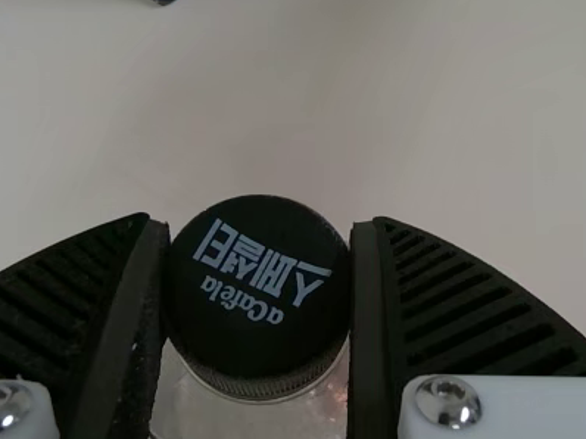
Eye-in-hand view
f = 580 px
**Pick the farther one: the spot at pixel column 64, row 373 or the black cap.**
the black cap

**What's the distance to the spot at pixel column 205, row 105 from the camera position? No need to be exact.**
roughly 39 cm

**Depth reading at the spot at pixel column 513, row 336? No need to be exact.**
roughly 9 cm

